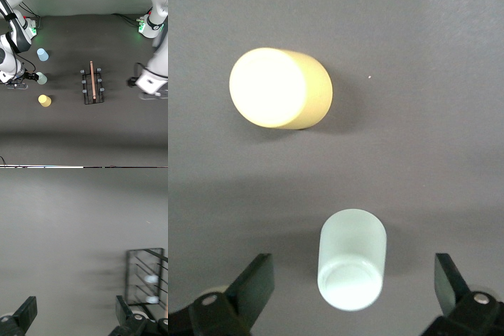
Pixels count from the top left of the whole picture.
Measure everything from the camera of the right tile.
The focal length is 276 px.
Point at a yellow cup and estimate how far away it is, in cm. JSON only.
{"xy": [279, 87], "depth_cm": 19.7}
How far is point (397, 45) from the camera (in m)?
0.270
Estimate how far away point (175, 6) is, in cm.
25.7
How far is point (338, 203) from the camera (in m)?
0.308
